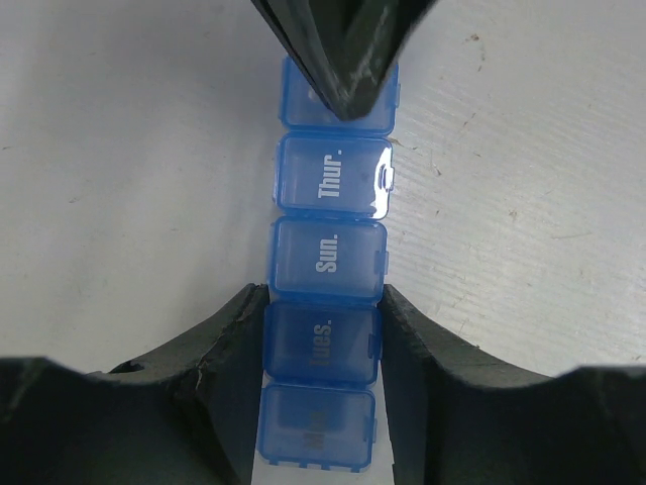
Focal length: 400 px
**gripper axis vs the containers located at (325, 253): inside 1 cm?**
no

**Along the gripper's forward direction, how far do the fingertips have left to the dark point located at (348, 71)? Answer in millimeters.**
about 11 mm

